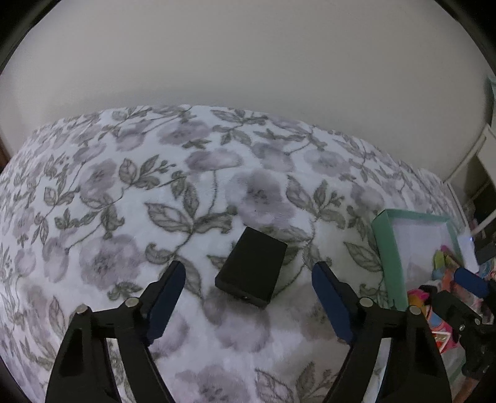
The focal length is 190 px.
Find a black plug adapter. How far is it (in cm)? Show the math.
Pixel: (252, 266)
Edge pixels: (228, 256), (277, 278)
Apparent size = sqrt((277 - 228)**2 + (278 - 256)**2) = 54 px
True size ~ 3.9 cm
Distance = focal length * true size / apparent size = 190 * 3.9 / 54 = 13.7 cm
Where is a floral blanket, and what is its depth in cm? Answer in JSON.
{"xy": [154, 185], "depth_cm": 18.9}
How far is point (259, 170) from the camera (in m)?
0.214
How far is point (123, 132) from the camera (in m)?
0.236
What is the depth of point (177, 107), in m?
0.283
